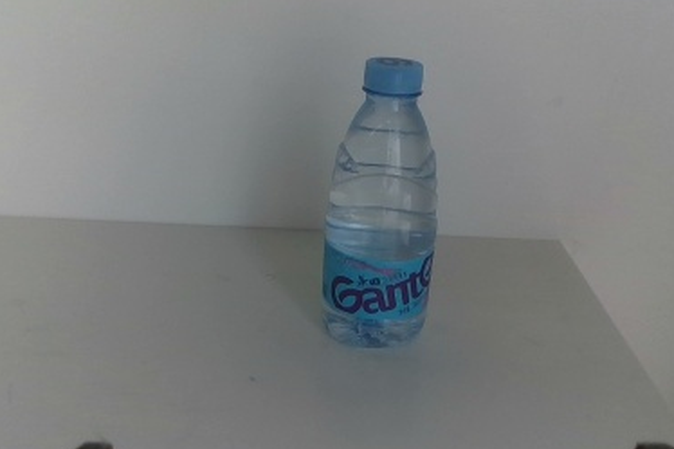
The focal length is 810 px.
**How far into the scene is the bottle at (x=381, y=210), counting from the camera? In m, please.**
around 0.472 m

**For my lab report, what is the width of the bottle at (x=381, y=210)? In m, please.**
around 0.062 m

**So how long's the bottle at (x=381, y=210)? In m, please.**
around 0.170 m

